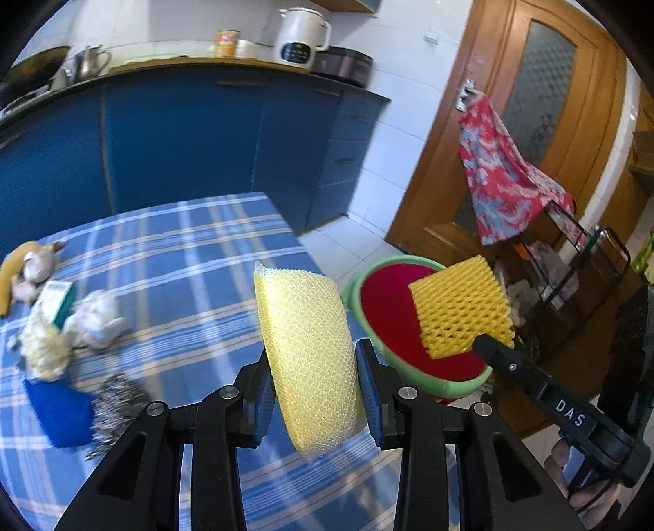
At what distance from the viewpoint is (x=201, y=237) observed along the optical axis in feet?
1.01

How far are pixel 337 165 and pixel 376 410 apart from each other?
1.23m

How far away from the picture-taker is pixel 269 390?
89 millimetres

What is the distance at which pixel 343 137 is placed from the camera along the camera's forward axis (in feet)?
3.39

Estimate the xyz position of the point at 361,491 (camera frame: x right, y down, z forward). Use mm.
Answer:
(31, 165, 142)

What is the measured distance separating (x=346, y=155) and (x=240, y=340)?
1168 millimetres

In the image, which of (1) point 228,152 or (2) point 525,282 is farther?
(2) point 525,282

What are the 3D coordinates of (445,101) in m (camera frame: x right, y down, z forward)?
(0.586, -0.840, 0.869)

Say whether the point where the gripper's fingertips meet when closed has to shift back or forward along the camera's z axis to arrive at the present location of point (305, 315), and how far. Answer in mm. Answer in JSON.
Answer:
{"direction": "back", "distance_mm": 23}

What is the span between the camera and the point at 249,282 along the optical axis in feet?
0.89

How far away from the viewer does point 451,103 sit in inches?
33.49

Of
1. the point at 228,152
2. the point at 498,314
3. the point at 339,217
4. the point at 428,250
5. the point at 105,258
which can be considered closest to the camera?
the point at 498,314

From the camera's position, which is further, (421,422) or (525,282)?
(525,282)

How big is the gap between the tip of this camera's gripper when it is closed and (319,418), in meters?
0.05

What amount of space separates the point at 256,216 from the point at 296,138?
0.62 m

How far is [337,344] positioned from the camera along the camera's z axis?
107 mm

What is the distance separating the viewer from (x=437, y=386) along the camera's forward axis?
237 millimetres

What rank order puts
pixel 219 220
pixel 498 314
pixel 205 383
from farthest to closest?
pixel 219 220
pixel 205 383
pixel 498 314

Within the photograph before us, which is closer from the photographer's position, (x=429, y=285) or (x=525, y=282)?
(x=429, y=285)

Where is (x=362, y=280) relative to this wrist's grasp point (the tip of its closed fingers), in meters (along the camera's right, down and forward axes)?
(0.058, -0.032, 0.227)

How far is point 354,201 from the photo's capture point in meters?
1.49

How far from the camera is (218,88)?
0.47 metres

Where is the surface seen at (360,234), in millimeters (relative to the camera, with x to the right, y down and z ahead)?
(227, -260, 1458)

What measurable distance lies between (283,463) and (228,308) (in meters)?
0.15

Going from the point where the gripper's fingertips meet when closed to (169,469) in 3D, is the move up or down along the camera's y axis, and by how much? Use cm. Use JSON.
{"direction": "down", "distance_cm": 2.0}

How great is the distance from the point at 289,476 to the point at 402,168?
4.525ft

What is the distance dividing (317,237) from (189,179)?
0.82 meters
